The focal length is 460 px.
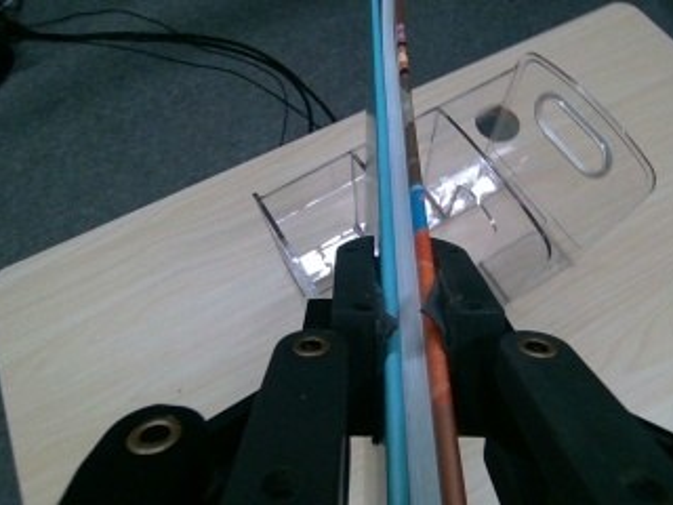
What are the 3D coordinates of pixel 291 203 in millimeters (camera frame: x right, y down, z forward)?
(-36, -40, 370)

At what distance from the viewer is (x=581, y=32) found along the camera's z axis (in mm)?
538

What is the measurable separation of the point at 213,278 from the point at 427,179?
0.231 m

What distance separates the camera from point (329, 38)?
1.434 metres

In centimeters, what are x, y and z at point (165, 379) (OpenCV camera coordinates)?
(-15.3, 11.4, 41.4)

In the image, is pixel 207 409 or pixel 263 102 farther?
pixel 263 102

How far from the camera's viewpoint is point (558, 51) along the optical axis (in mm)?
529

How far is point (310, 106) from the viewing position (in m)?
1.334

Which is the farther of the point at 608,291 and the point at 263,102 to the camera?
the point at 263,102

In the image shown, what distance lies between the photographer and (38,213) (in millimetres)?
1248

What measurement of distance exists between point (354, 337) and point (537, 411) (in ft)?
0.106

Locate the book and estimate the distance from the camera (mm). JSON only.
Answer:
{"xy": [406, 314], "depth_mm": 86}

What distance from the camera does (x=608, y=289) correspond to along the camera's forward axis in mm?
413

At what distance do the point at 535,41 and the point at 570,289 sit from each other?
317 millimetres

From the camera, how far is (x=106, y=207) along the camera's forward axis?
4.075ft

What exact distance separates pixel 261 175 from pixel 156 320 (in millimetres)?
180

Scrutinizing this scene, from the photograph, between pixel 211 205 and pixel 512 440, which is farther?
pixel 211 205

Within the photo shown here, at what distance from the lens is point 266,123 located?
1322 millimetres
